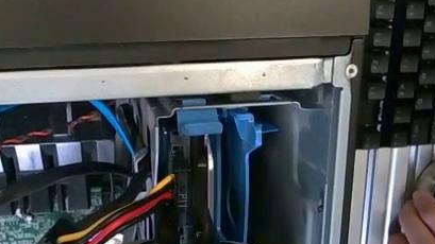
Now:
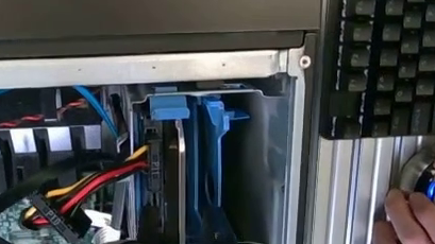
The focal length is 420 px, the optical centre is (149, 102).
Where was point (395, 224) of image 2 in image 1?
[409, 237]
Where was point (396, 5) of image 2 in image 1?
[417, 9]
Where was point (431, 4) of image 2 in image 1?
out of view
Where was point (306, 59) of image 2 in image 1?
[353, 68]
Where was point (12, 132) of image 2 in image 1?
[17, 148]
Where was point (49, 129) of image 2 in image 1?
[58, 145]
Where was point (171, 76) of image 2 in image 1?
[205, 88]
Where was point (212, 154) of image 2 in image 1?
[237, 170]
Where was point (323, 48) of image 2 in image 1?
hidden
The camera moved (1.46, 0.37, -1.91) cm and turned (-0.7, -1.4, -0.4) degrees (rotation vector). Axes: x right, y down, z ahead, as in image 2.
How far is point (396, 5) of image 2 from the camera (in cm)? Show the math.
Same point in image 1: (417, 9)
Lens distortion: small
Without the rotation = (417, 9) rotated by (0.7, 1.4, 0.4) degrees = (433, 4)
Shift in x = 433 − 396 = 37 px
Pixels from centre = 433 − 149 = 284 px
Depth = (focal length × move right − pixels from centre × move ahead) ÷ shift = (420 × 1.46 − 284 × (-1.91)) ÷ 37 = (613.2 − (-542.44)) ÷ 37 = 1155.64 ÷ 37 = 31.2 cm
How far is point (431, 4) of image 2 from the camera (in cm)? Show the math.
Same point in image 1: out of view, so can't triangulate
Depth by eye ≈ 31.3 cm
